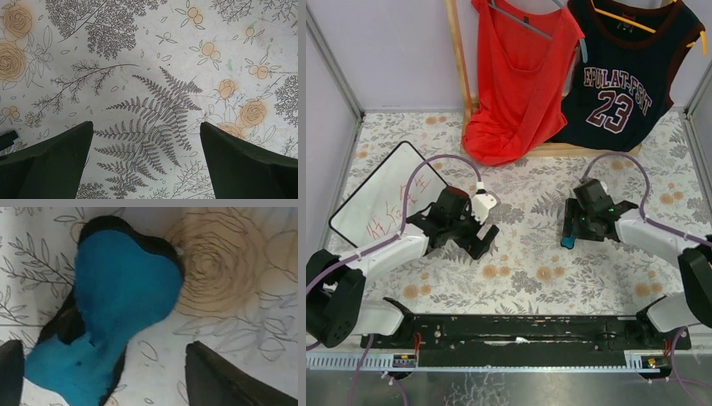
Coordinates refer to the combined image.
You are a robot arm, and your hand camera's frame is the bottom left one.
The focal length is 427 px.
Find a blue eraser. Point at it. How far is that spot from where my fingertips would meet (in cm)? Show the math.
Where the fingertips would meet: at (103, 349), depth: about 14.9 cm
Blue eraser: at (118, 285), depth: about 14.4 cm
Ahead = object depth - fingertip depth = 14.4 - 14.9 = -0.5 cm
Right of the fingertips: about 0.5 cm
Down from the fingertips: about -2.2 cm
Total distance = sqrt(ahead^2 + right^2 + down^2) = sqrt((-0.5)^2 + 0.5^2 + (-2.2)^2) = 2.3 cm
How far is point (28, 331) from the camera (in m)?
0.184
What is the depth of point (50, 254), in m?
0.168
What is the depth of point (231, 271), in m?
0.155
